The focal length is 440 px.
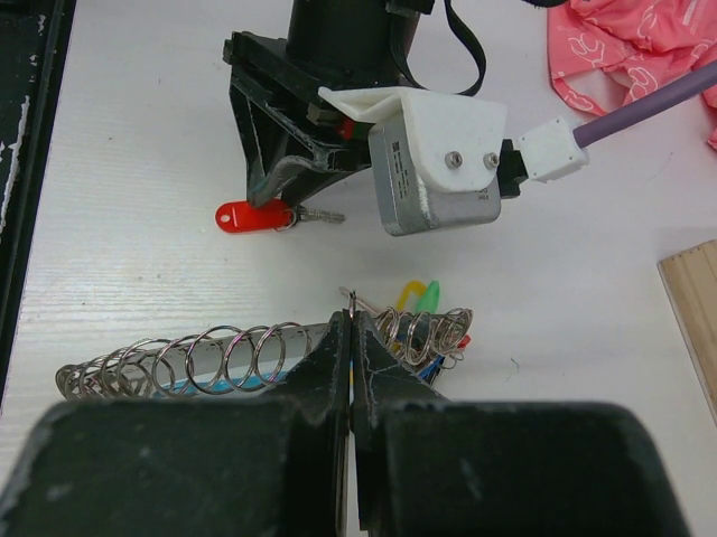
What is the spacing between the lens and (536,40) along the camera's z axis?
45.0 centimetres

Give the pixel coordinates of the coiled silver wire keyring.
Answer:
(212,360)

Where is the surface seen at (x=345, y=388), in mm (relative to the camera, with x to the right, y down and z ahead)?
(-2, 23, 83)

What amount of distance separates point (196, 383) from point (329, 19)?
0.189 m

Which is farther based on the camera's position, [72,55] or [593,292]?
[593,292]

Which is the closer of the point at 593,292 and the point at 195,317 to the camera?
the point at 195,317

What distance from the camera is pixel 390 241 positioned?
1.038 feet

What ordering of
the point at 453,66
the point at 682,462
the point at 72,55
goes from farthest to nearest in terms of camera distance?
the point at 453,66
the point at 682,462
the point at 72,55

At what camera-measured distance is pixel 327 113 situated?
0.561 ft

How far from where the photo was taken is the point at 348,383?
0.087 metres

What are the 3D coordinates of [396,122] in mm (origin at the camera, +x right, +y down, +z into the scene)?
(12, -49, 144)

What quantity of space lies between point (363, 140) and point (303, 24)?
5.6cm

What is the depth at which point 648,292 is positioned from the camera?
0.371m

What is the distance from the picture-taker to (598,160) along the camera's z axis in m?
0.413

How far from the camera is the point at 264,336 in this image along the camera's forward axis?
25.9cm

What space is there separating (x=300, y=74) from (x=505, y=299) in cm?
22.7

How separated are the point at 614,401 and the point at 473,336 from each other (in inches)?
4.80

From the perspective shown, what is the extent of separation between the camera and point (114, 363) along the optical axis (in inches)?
9.17
